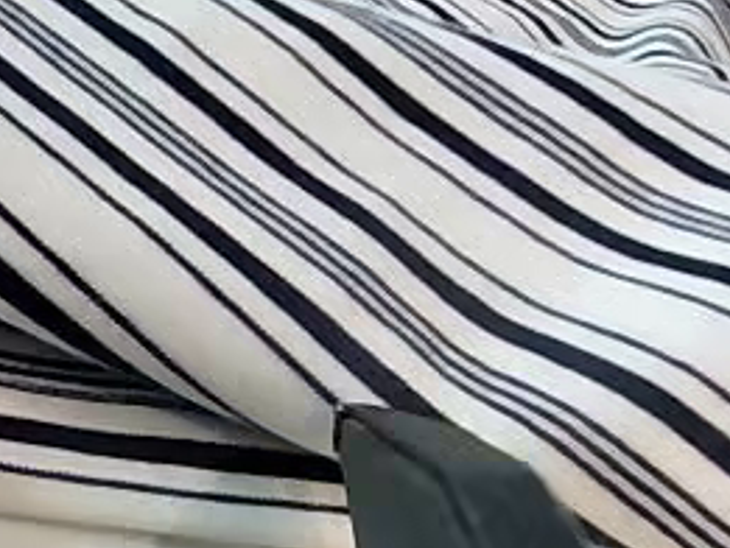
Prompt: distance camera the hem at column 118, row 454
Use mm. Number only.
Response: 116

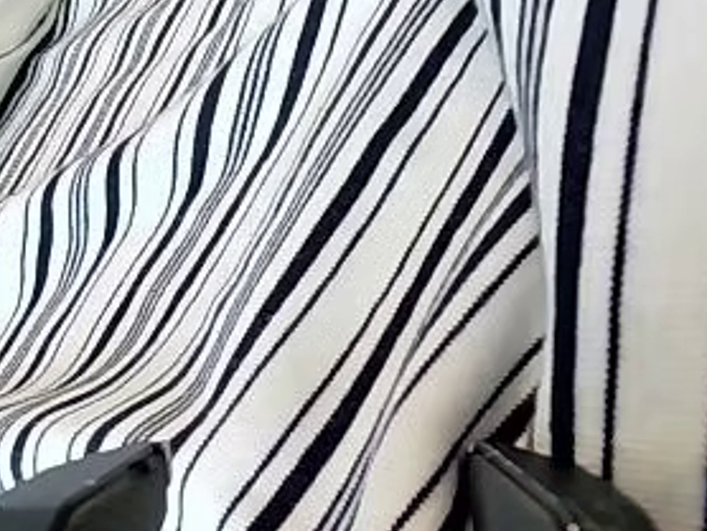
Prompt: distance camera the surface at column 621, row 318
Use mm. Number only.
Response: 91

